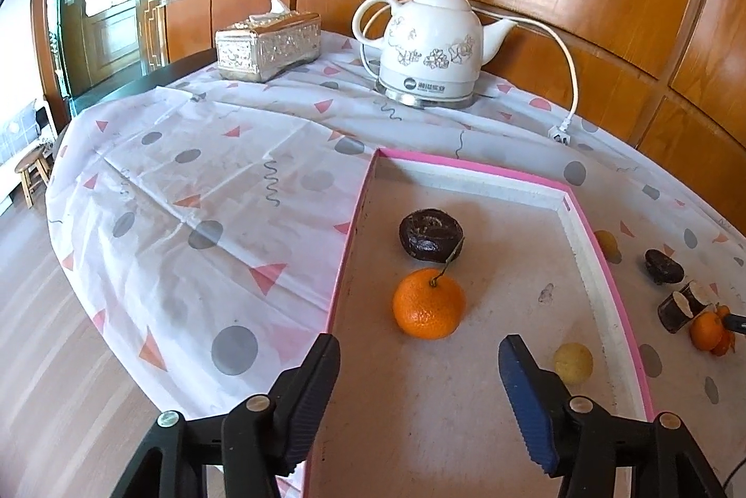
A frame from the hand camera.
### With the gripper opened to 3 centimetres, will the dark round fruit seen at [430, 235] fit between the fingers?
No

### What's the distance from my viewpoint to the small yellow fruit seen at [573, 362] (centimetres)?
16.9

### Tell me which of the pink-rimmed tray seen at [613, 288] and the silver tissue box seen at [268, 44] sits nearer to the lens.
pink-rimmed tray

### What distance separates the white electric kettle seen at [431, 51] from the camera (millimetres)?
362

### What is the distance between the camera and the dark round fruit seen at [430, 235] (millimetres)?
214

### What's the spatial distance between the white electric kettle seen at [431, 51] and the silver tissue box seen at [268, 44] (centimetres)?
26.6

